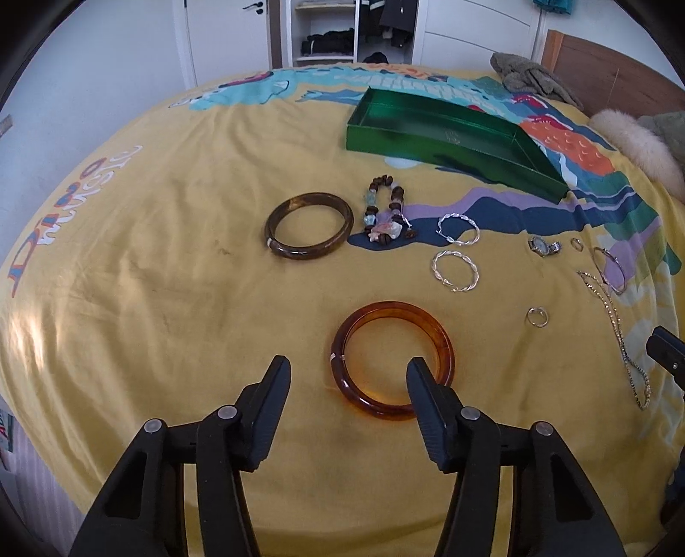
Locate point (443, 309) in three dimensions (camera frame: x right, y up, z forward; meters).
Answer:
(0.067, -0.013, 0.177)

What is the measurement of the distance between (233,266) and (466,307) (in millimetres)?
179

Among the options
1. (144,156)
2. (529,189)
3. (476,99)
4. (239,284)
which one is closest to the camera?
(239,284)

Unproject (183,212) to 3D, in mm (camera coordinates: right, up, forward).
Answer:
(-169, 81, 222)

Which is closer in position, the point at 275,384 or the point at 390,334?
the point at 275,384

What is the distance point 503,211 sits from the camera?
0.236 meters

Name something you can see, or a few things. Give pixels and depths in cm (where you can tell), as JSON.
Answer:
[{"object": "dark brown bangle", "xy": [309, 226]}, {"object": "translucent amber bangle", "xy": [392, 360]}, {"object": "yellow bedspread", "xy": [150, 266], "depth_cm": 18.4}, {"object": "small silver ring", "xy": [537, 317]}]

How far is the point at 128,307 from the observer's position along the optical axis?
0.519 feet

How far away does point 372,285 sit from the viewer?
18.8cm

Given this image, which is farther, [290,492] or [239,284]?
[239,284]

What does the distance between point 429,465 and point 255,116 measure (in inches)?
20.00

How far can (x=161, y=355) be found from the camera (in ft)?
0.473

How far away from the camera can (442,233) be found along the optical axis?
0.708 ft

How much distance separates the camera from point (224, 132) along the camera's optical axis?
32.7cm

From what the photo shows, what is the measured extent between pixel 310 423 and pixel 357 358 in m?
0.049

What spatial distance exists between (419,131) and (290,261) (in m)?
0.295

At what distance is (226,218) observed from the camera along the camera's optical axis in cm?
21.9

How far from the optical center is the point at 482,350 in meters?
0.160
